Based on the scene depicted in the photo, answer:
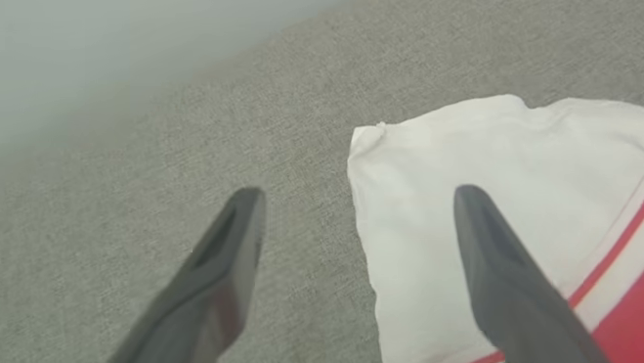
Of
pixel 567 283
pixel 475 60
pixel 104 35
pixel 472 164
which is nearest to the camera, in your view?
pixel 567 283

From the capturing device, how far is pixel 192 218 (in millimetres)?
250

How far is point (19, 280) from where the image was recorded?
261 mm

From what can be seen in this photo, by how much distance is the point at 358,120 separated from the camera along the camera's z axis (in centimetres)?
25.3

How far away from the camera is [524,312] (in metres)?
0.071

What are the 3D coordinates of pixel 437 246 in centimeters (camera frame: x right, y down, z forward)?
(4.9, 2.7, 20.2)

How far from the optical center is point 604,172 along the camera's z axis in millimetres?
194

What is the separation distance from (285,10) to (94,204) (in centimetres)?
26.9

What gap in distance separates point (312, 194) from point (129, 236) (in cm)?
9.6

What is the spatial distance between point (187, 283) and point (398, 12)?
10.32 inches

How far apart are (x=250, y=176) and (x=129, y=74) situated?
259mm

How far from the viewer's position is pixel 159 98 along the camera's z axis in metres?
0.322

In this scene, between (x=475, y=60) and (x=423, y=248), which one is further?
(x=475, y=60)

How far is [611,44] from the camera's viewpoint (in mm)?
235

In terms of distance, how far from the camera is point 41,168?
311 millimetres

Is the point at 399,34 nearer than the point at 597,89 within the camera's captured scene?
No

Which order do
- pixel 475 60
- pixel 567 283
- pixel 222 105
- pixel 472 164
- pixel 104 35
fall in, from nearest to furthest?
pixel 567 283 → pixel 472 164 → pixel 475 60 → pixel 222 105 → pixel 104 35

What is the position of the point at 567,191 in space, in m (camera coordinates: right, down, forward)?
(0.105, 0.004, 0.196)

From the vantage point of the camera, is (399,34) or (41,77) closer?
(399,34)

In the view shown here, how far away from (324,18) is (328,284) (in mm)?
196

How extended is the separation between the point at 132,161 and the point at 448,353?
0.670 ft

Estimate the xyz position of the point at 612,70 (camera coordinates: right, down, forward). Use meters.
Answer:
(0.146, -0.056, 0.226)

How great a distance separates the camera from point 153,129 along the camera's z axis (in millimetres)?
301
